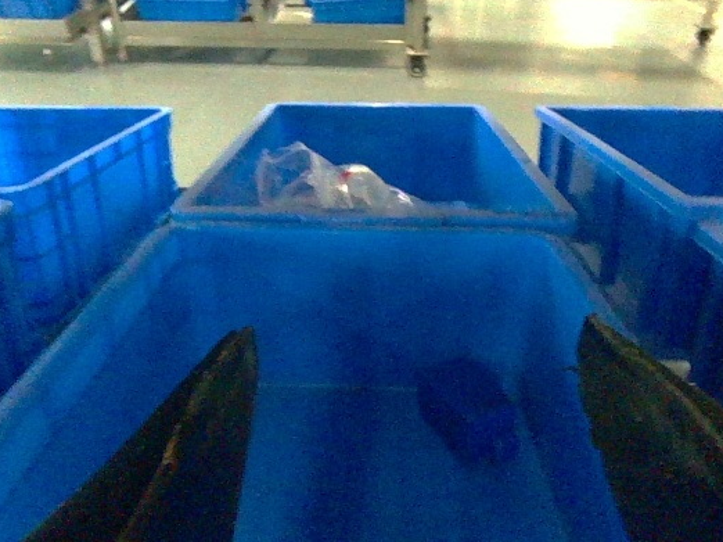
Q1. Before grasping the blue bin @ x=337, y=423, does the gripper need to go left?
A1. yep

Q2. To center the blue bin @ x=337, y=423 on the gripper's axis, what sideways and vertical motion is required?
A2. left: 29 mm, then down: 312 mm

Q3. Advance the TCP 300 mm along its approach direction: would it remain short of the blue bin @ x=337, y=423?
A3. nope

